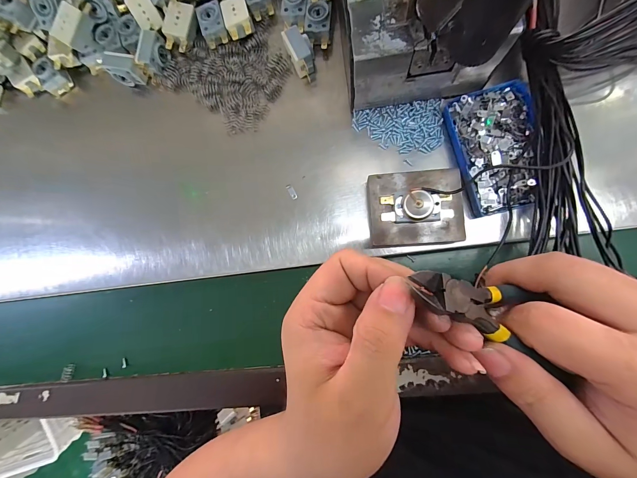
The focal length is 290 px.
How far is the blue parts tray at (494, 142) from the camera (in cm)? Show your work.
Opposite edges: (482, 89), (516, 206)
Actual size ≈ 11.1 cm
Size in the image = sqrt((516 - 482)^2 + (206 - 89)^2) = 122 px
Depth = focal length * actual size / size in the image = 290 * 11.1 / 122 = 26.4 cm
